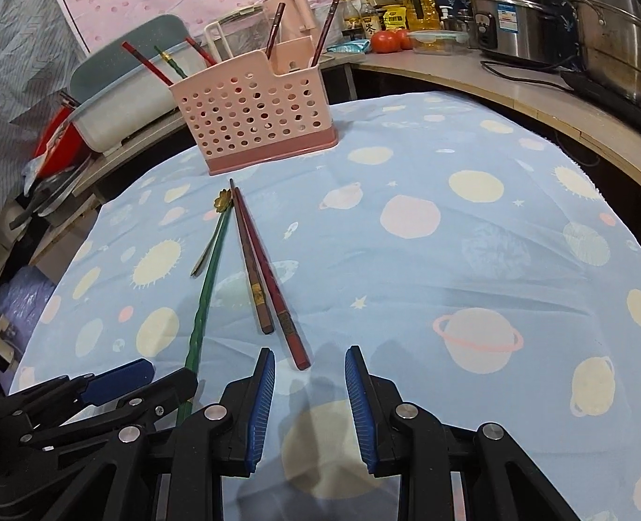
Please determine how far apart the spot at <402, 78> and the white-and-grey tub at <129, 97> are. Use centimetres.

65.1

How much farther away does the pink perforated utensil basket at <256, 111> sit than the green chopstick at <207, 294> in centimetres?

10.5

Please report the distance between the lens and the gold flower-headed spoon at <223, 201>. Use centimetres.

29.4

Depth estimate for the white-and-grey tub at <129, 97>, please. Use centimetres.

52.9

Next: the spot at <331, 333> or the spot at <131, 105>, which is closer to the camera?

spot at <331, 333>

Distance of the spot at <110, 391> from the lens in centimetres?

13.5

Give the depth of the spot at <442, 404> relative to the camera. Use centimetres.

11.9

